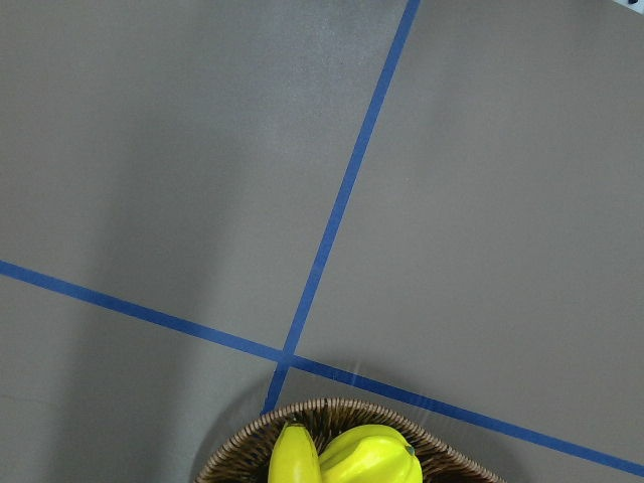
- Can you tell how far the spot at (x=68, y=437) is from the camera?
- 0.363 m
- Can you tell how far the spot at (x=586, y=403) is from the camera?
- 0.418 m
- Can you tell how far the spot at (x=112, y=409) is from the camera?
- 0.368 m
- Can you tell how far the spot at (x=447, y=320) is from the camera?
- 0.402 m
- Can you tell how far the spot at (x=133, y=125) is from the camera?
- 0.370 m
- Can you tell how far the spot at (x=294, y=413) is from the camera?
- 0.348 m
